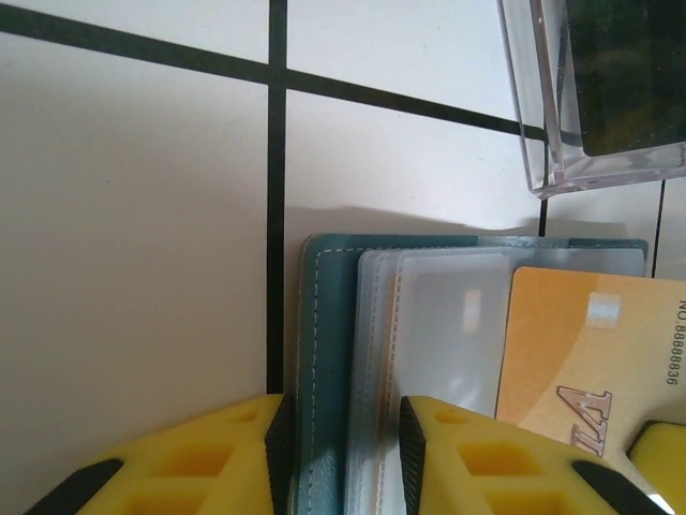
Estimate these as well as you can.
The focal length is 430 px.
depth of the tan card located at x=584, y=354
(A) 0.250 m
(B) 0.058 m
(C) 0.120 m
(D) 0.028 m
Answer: C
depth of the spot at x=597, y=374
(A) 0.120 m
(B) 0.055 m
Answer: A
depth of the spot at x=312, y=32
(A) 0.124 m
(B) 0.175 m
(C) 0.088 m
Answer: C
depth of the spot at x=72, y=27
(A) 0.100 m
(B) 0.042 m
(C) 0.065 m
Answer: C
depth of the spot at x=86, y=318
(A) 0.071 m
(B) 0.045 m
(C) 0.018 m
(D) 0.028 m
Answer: A
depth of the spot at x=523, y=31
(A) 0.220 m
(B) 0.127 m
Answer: B
